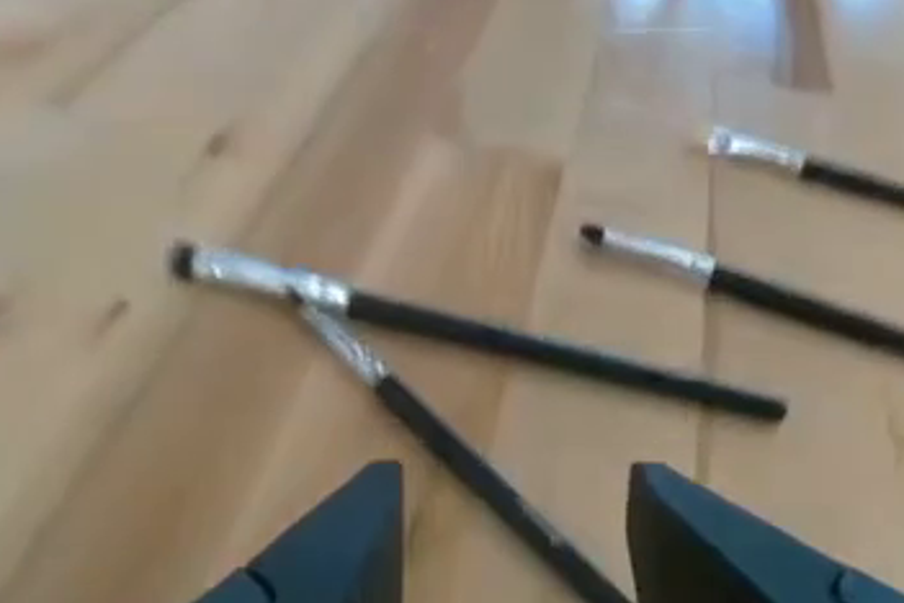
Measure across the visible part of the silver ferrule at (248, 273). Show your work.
Physical span ≈ 4.3 cm
Endpoints: (191, 260), (349, 296)
Span in pixels = sqrt((349 - 191)^2 + (296 - 260)^2) = 162 px
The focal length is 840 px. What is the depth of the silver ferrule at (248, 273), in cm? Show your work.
Depth = focal length * physical span / span in pixels = 840 * 4.3 / 162 = 22.3 cm
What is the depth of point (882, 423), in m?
0.194
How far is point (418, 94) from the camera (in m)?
0.282
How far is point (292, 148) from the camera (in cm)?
25.4
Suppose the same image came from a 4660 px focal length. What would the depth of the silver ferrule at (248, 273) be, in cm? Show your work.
Depth = focal length * physical span / span in pixels = 4660 * 4.3 / 162 = 123.7 cm
